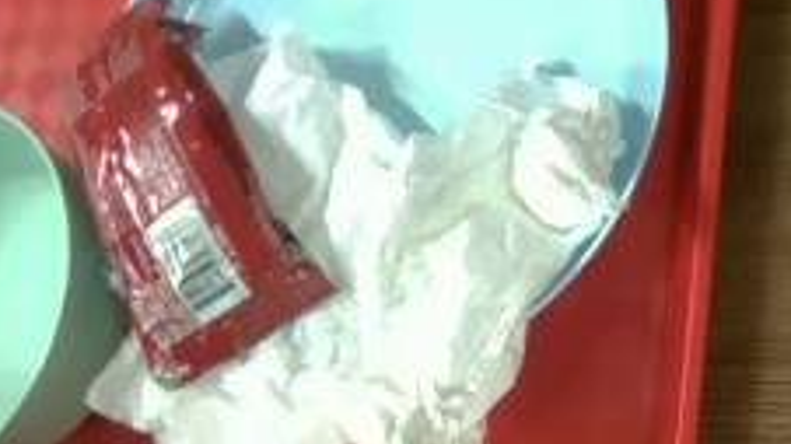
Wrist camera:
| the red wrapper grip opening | 4.7 cm. |
